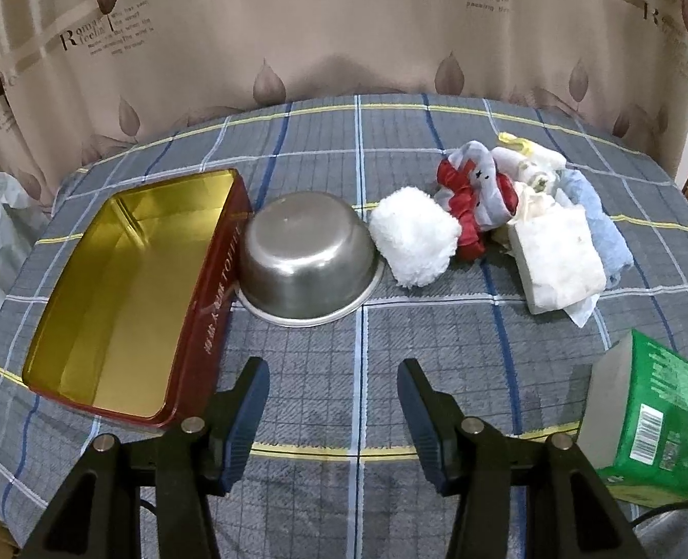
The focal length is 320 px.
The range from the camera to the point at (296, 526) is 14 cm.
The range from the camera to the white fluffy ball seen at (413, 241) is 21 cm.
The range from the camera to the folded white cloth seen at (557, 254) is 19 cm.
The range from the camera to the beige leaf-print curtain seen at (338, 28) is 35 cm.
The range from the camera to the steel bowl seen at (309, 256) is 21 cm.
